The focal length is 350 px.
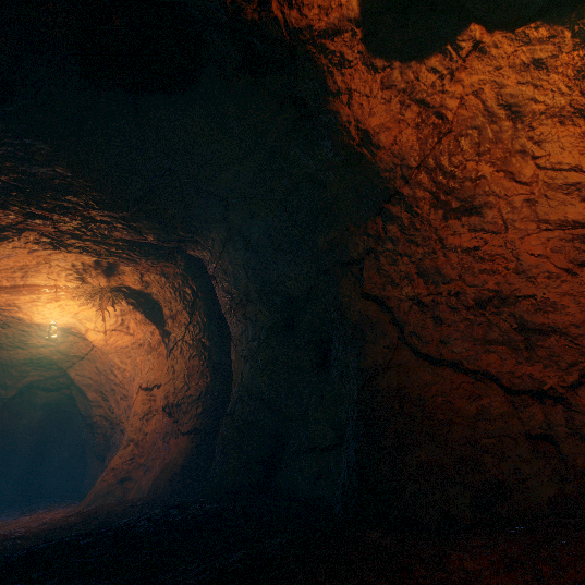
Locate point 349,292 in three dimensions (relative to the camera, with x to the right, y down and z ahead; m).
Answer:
(0.76, 0.01, 4.60)

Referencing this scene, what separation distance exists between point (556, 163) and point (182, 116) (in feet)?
14.6

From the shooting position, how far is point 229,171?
565cm

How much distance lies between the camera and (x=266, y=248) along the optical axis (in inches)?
241

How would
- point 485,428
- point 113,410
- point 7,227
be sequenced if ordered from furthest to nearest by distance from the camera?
point 113,410 → point 7,227 → point 485,428

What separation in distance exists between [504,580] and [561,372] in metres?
2.01

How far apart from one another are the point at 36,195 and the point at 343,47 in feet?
15.4

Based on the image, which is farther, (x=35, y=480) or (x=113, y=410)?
(x=35, y=480)

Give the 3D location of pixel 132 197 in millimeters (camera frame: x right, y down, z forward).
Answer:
(-2464, -1454, 5639)

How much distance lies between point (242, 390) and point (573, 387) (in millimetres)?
4651

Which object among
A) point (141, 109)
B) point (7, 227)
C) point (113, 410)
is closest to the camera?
point (141, 109)

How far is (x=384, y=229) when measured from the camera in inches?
170

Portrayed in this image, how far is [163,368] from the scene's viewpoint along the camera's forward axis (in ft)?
27.7

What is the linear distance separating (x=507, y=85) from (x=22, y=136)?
547 centimetres

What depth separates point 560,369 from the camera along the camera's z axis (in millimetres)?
2974

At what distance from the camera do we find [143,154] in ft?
17.1

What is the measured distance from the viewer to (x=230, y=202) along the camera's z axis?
6.08m

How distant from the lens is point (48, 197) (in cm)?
544

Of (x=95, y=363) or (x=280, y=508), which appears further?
(x=95, y=363)

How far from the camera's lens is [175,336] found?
7.95 metres

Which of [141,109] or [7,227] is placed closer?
[141,109]

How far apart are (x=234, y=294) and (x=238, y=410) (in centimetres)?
210

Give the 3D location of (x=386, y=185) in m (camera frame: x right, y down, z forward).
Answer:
(1.13, -1.26, 4.16)
